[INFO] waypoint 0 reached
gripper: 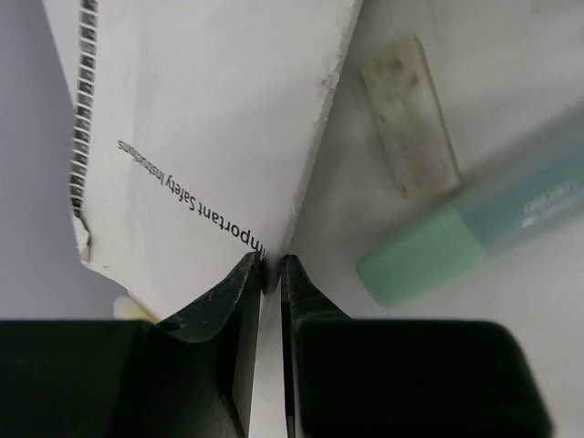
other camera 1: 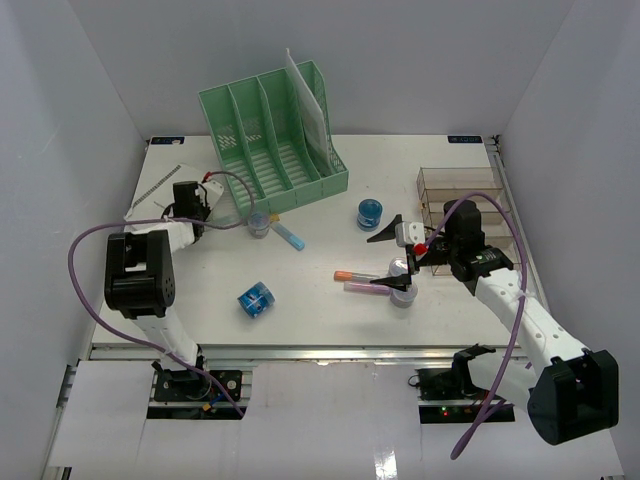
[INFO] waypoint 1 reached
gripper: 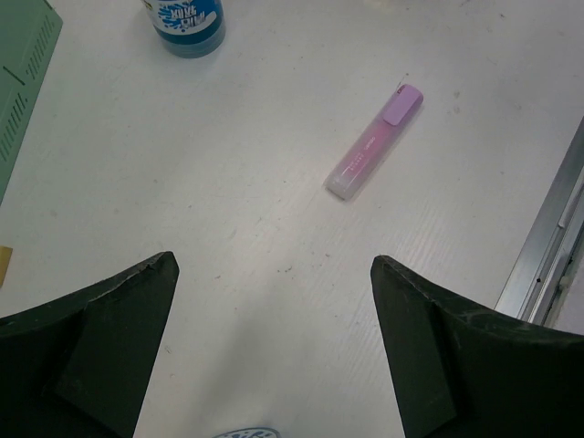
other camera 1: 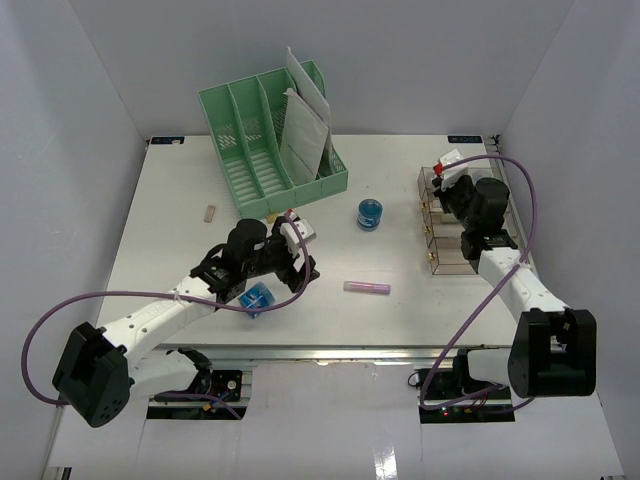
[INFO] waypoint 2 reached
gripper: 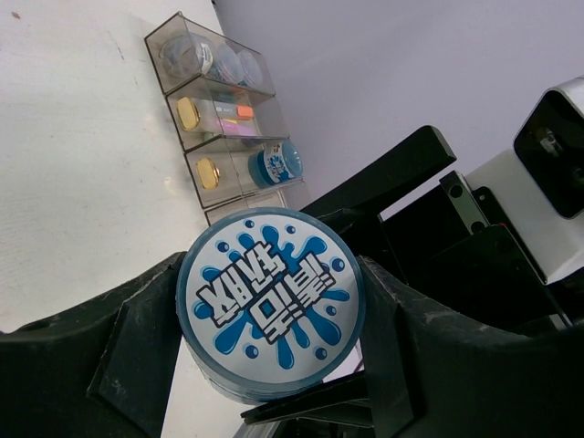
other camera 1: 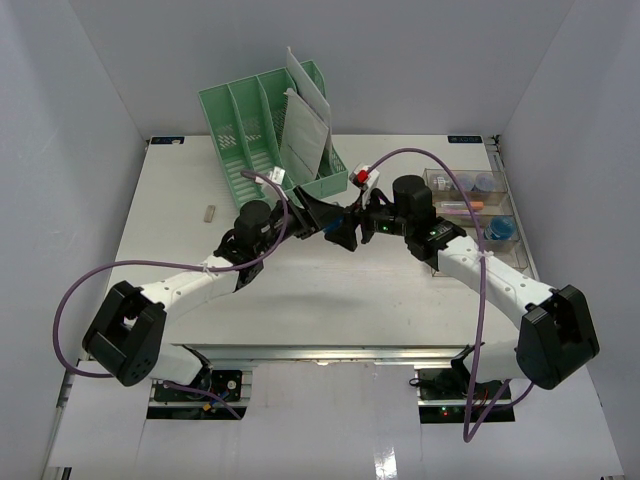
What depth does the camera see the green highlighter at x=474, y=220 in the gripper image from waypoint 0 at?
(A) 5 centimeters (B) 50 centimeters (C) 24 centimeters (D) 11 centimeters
D
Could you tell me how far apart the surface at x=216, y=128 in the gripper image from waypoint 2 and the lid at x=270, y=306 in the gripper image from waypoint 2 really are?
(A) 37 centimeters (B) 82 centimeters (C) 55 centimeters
A
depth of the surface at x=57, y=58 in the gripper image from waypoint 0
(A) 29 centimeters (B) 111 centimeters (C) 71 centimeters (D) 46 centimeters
A
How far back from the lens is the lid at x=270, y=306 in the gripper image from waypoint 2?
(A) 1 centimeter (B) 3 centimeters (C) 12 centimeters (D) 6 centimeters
C
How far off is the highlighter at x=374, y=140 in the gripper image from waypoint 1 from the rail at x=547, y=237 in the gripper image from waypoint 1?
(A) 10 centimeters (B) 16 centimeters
B
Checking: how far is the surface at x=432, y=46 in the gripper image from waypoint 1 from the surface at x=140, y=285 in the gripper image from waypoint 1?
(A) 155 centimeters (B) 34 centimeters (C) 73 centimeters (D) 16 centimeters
B
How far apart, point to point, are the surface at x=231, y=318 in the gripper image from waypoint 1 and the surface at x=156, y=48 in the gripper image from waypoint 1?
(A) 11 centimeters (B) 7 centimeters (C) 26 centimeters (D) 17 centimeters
C
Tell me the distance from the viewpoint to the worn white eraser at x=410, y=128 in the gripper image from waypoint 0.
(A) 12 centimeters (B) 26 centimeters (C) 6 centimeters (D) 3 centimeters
A
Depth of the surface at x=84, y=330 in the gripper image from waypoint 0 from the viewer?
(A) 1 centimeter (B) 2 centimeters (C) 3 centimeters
C
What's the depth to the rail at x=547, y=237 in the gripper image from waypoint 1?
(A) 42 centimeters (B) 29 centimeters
B
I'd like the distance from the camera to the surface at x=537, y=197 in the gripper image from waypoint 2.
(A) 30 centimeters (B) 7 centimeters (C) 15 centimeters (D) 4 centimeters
C
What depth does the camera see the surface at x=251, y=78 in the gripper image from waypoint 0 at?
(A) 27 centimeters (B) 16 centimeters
B
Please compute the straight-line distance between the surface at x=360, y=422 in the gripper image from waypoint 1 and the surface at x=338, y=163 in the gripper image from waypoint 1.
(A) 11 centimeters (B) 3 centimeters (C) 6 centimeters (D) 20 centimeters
D
